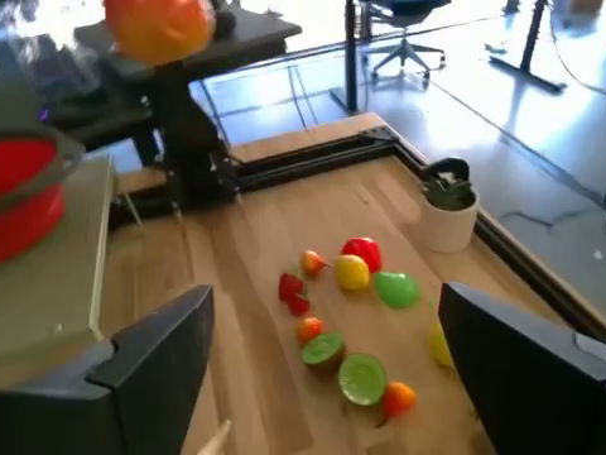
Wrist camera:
Pixel (237, 111) appears at a camera distance of 3.0 metres.
Along the camera's viewing axis, pixel (433, 119) is 2.7 metres out.
From where the picture was taken, pixel (594, 169) is about 2.1 metres away.
